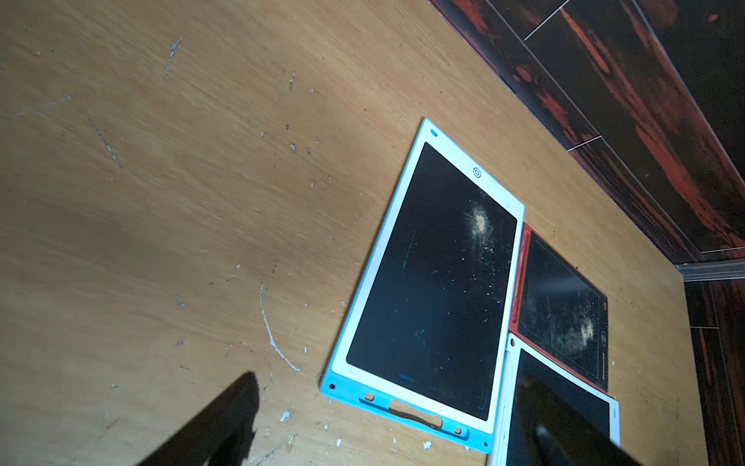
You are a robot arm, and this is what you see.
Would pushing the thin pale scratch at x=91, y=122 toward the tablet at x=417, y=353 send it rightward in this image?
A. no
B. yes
B
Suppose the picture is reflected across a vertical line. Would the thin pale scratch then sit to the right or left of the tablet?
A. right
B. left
A
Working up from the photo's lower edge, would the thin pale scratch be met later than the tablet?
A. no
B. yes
B
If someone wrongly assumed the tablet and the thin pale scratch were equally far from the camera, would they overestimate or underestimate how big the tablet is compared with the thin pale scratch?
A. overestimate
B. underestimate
B
